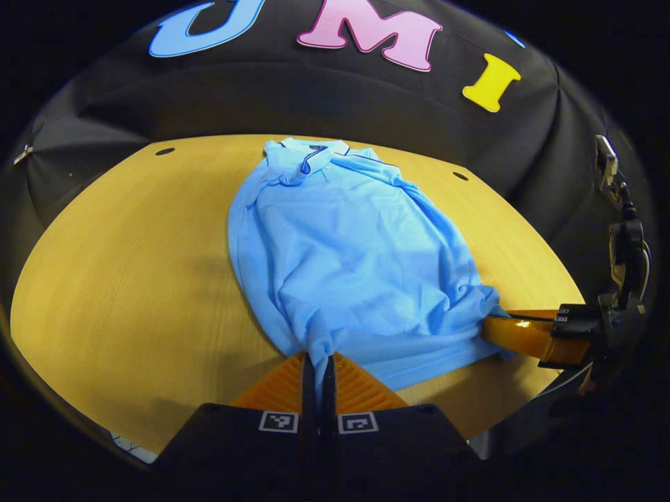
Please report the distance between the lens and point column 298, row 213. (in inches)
9.9 in

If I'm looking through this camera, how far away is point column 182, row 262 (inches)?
7.0 in

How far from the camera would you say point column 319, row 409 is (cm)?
7.3 cm

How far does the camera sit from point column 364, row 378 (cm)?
10.1 cm

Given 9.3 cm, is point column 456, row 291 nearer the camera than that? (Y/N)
N

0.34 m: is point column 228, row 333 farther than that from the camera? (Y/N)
N

